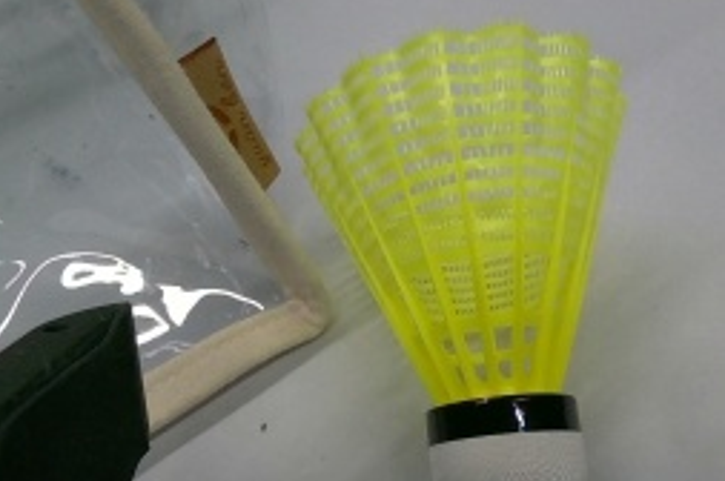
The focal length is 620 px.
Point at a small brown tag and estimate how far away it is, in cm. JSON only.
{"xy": [204, 64], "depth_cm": 12.0}
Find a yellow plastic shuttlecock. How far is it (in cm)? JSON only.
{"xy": [457, 141], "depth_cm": 10.2}
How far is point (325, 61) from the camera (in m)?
0.191
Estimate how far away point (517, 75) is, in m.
0.101
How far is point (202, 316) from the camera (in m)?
0.145
